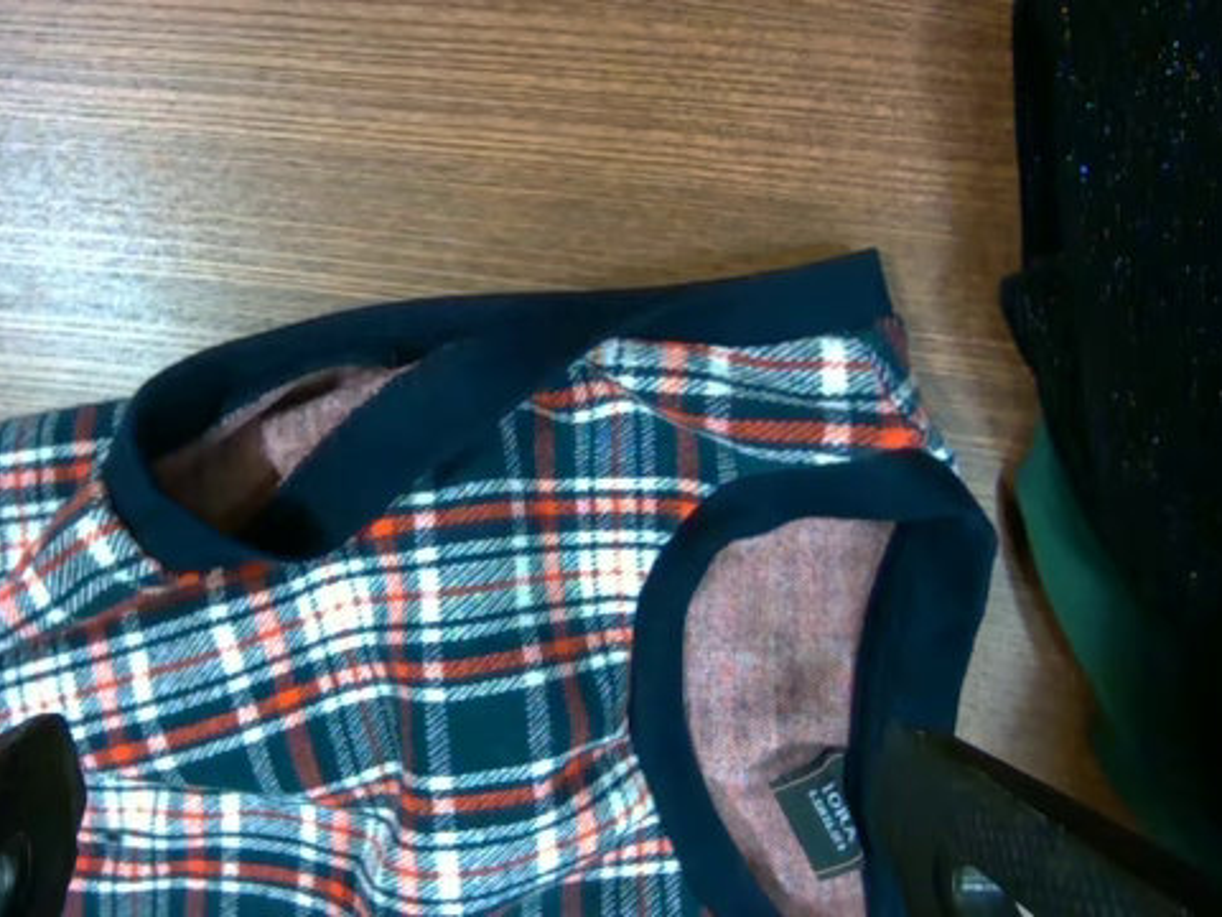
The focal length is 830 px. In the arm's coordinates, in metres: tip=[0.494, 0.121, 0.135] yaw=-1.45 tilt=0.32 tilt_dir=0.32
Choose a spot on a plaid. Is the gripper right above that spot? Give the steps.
Plaid: pixel (347, 711)
Going straight down, the gripper lands at: (529, 533)
Gap right in the image ≈ -0.049 m
Gap up in the image ≈ -0.050 m
Image right, in the arm's axes = (cos(yaw), sin(yaw)) = (cos(-1.45), sin(-1.45)) = (0.121, -0.993)
Image up, in the arm's axes = (-sin(yaw), cos(yaw)) = (0.993, 0.121)
Move = gap right × image right + gap up × image up = -0.049 × (0.121, -0.993) + (-0.050) × (0.993, 0.121) = (-0.056, 0.043) m
Goal = tip + move = (0.494, 0.121) + (-0.056, 0.043) = (0.438, 0.164) m
Length of the move = √((-0.056)² + 0.043²) = 0.071 m
Lined up (within 0.02 m)? 0.071 ≥ 0.02, so no
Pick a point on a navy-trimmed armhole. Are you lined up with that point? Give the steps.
Navy-trimmed armhole: pixel (484, 345)
Going straight down, the gripper lands at: (529, 533)
Gap right in the image ≈ -0.011 m
Gap up in the image ≈ 0.049 m
Image right, in the arm's axes = (cos(yaw), sin(yaw)) = (cos(-1.45), sin(-1.45)) = (0.121, -0.993)
Image up, in the arm's axes = (-sin(yaw), cos(yaw)) = (0.993, 0.121)
Move = gap right × image right + gap up × image up = -0.011 × (0.121, -0.993) + 0.049 × (0.993, 0.121) = (0.047, 0.017) m
Goal = tip + move = (0.494, 0.121) + (0.047, 0.017) = (0.541, 0.138) m
Length of the move = √(0.047² + 0.017²) = 0.050 m
Lined up (within 0.02 m)? 0.050 ≥ 0.02, so no
